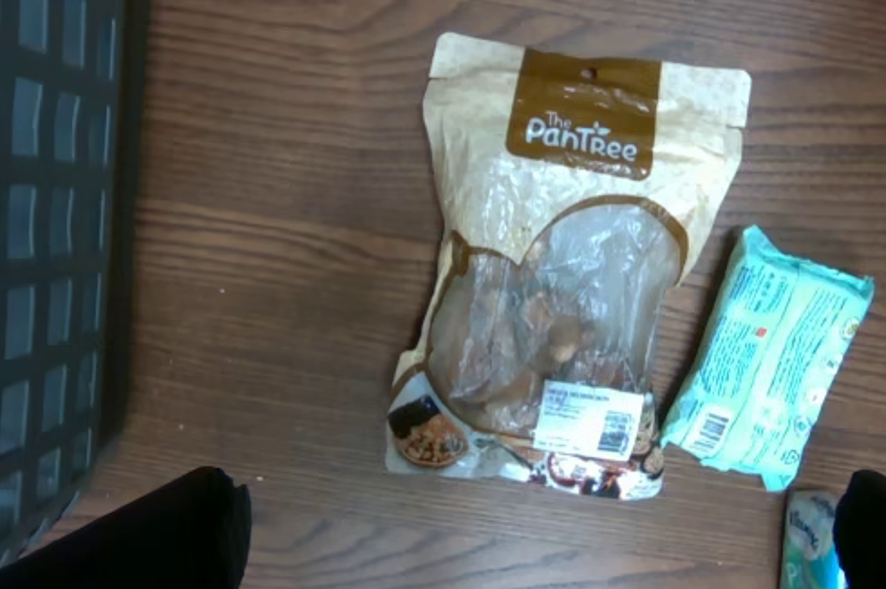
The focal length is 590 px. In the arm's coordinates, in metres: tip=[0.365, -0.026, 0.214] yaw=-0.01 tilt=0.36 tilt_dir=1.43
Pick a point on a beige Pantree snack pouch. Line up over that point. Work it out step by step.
Beige Pantree snack pouch: pixel (586, 147)
Going straight down, the gripper lands at: (502, 324)
Error right in the picture ≈ 0.040 m
Error up in the picture ≈ 0.085 m
Picture right, in the arm's axes = (cos(yaw), sin(yaw)) = (cos(-0.01), sin(-0.01)) = (1.000, -0.010)
Picture up, in the arm's axes = (-sin(yaw), cos(yaw)) = (0.010, 1.000)
Move = error right × picture right + error up × picture up = 0.040 × (1.000, -0.010) + 0.085 × (0.010, 1.000) = (0.041, 0.085) m
New position = tip + move = (0.365, -0.026) + (0.041, 0.085) = (0.406, 0.059) m
Length of the move = √(0.041² + 0.085²) = 0.094 m
Lined up already (within 0.02 m)? 0.094 ≥ 0.02, so no
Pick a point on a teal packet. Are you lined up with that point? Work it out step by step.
Teal packet: pixel (792, 304)
Going straight down, the gripper lands at: (502, 324)
Error right in the picture ≈ 0.145 m
Error up in the picture ≈ 0.010 m
Picture right, in the arm's axes = (cos(yaw), sin(yaw)) = (cos(-0.01), sin(-0.01)) = (1.000, -0.010)
Picture up, in the arm's axes = (-sin(yaw), cos(yaw)) = (0.010, 1.000)
Move = error right × picture right + error up × picture up = 0.145 × (1.000, -0.010) + 0.010 × (0.010, 1.000) = (0.145, 0.009) m
New position = tip + move = (0.365, -0.026) + (0.145, 0.009) = (0.510, -0.017) m
Length of the move = √(0.145² + 0.009²) = 0.145 m
Lined up (within 0.02 m)? 0.145 ≥ 0.02, so no
